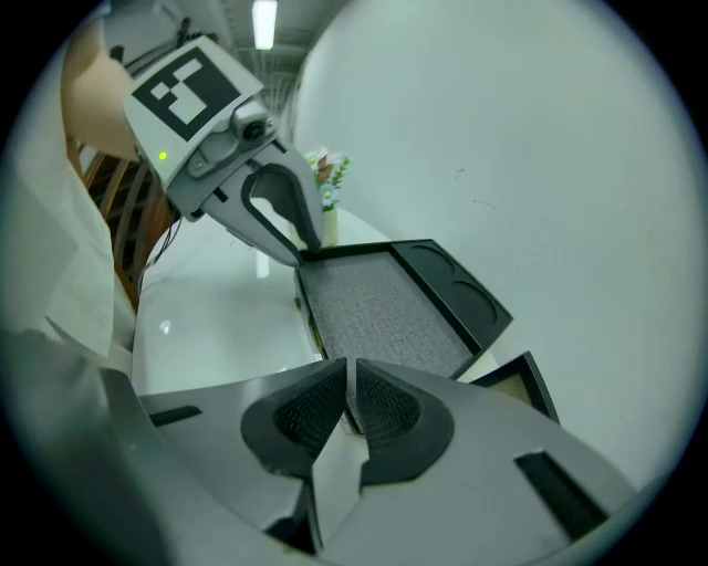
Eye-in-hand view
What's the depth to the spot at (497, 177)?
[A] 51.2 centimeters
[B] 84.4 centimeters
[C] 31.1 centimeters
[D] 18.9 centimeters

D

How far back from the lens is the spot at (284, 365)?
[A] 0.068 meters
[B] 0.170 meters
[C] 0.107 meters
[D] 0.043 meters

B

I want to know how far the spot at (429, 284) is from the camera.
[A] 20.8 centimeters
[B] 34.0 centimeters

A

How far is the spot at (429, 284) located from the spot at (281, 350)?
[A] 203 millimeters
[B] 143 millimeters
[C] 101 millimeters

A

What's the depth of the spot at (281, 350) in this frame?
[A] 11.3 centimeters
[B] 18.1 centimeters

B

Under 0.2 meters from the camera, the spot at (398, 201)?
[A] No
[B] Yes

A

